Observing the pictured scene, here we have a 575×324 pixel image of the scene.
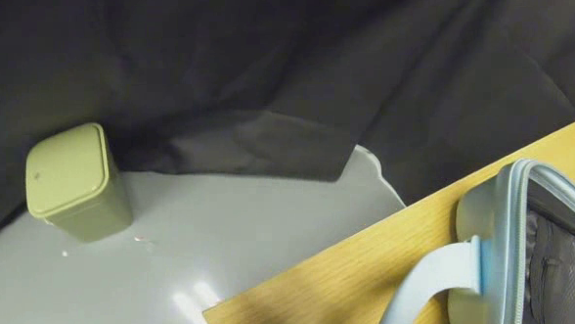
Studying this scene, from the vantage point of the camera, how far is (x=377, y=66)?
27.89 inches

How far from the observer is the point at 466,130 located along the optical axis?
2.379ft

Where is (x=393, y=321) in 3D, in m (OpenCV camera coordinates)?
(0.042, 0.072, 0.105)

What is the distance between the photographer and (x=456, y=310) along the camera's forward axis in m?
0.140

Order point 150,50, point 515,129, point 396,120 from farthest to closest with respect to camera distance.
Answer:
point 396,120, point 515,129, point 150,50

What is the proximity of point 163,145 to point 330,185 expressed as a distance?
0.543 m

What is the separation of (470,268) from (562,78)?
2.206 feet

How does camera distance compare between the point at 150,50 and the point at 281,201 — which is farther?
the point at 281,201

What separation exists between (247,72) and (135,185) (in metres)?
0.522

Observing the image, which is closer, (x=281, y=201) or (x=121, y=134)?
(x=121, y=134)

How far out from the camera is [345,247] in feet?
0.554

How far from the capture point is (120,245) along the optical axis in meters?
0.783

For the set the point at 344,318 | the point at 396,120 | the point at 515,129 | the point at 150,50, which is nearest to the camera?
the point at 344,318

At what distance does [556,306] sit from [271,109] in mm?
738

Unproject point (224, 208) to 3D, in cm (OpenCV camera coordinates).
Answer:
(-18.9, 14.6, 90.9)

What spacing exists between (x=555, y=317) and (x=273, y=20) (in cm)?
58.8

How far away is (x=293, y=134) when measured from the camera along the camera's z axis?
2.822 feet

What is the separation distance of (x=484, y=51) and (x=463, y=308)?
0.716m

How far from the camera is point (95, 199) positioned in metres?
0.549

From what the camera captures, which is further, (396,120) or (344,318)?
(396,120)

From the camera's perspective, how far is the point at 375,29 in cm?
60.0

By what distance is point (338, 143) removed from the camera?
3.010 ft

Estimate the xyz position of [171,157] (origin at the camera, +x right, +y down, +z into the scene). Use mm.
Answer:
(-314, -30, 816)
